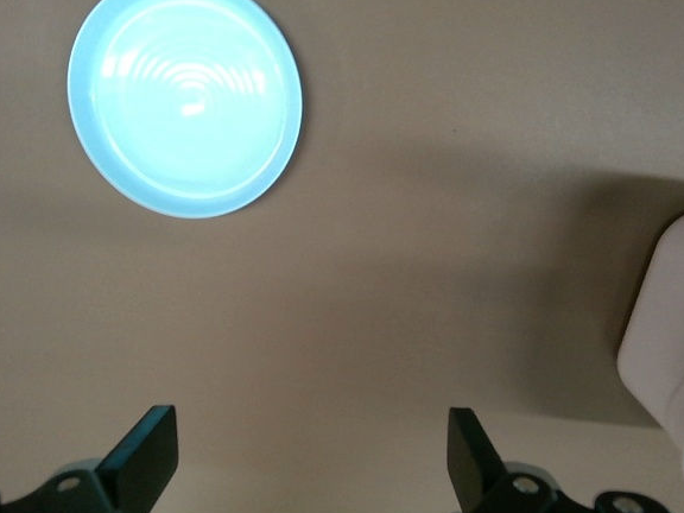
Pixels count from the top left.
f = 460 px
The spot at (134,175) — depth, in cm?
39.1 centimeters.
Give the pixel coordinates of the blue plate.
(185,93)
